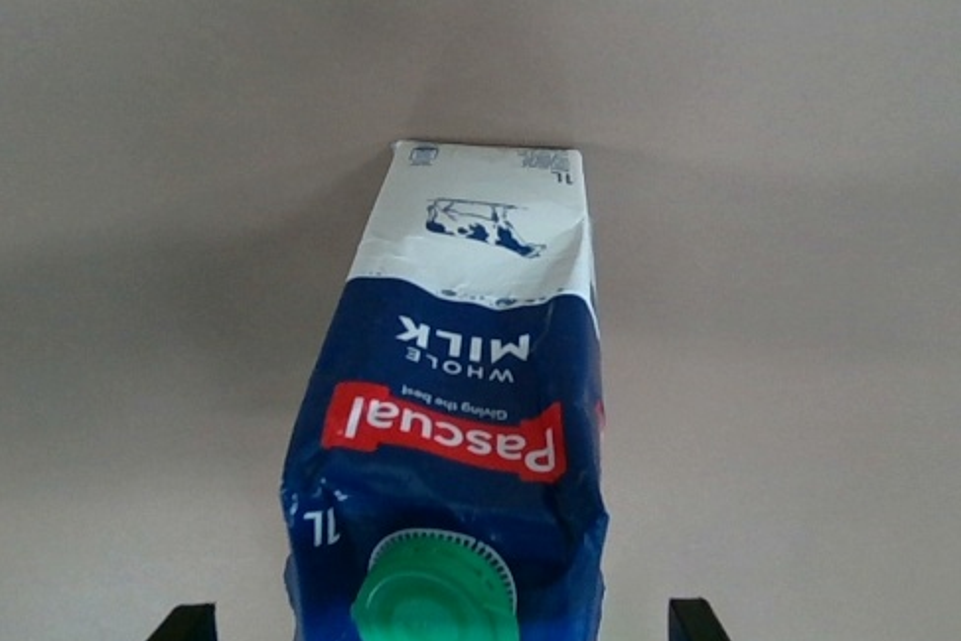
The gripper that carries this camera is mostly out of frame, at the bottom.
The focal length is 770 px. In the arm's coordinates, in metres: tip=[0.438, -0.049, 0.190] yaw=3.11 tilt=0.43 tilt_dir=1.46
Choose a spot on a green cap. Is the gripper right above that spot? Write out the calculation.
Green cap: at (435, 608)
Going straight down, the gripper lands at: (443, 612)
Gap right in the image ≈ 0.000 m
Gap up in the image ≈ 0.013 m
Image right, in the arm's axes = (cos(yaw), sin(yaw)) = (cos(3.11), sin(3.11)) = (-1.000, 0.032)
Image up, in the arm's axes = (-sin(yaw), cos(yaw)) = (-0.032, -1.000)
Move = gap right × image right + gap up × image up = 0.000 × (-1.000, 0.032) + 0.013 × (-0.032, -1.000) = (0.000, -0.013) m
New position = tip + move = (0.438, -0.049) + (0.000, -0.013) = (0.438, -0.062) m
Distance to move = √(0.000² + (-0.013)²) = 0.013 m
Lined up (within 0.02 m)? 0.013 < 0.02, so yes
